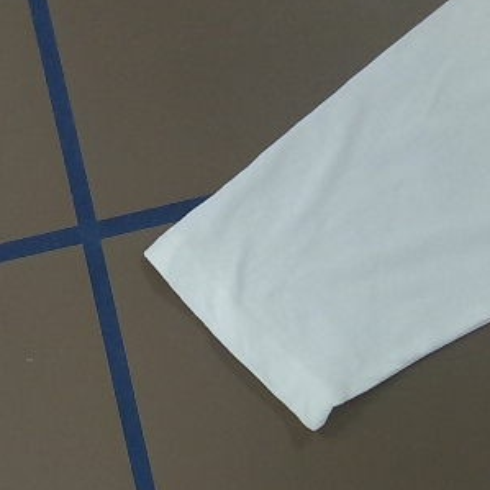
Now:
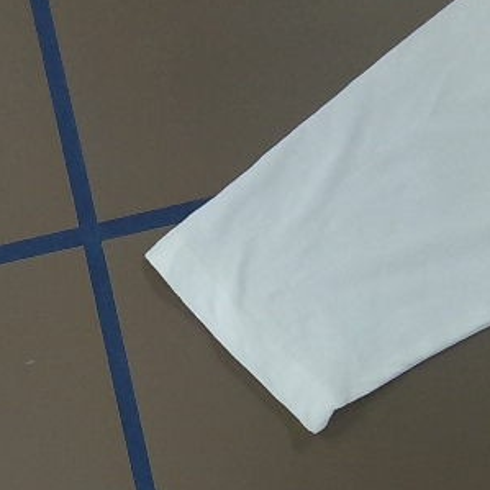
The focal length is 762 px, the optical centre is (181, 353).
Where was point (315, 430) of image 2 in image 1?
[314, 427]
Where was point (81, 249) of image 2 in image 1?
[80, 248]
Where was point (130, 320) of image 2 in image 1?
[129, 318]
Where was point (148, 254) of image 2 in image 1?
[146, 253]
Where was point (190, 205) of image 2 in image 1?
[188, 203]
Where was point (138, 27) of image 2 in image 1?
[136, 25]
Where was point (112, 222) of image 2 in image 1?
[110, 220]
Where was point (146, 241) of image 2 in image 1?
[145, 239]
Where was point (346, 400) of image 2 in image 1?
[345, 398]
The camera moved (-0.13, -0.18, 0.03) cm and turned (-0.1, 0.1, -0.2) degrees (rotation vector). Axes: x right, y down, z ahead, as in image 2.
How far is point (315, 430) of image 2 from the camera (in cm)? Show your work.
Match in image 1: (314, 427)
Lens distortion: small
Without the rotation = (314, 427) rotated by (0.1, -0.1, 0.2) degrees = (312, 426)
Parallax in y = 426 − 430 = -4 px, too small to triangulate
Estimated depth ≈ 38.5 cm
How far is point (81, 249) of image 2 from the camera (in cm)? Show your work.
Match in image 1: (80, 248)
Lens distortion: small
Without the rotation = (80, 248) rotated by (0.1, -0.1, 0.2) degrees = (79, 246)
Parallax in y = 246 − 249 = -3 px, too small to triangulate
Estimated depth ≈ 40.4 cm
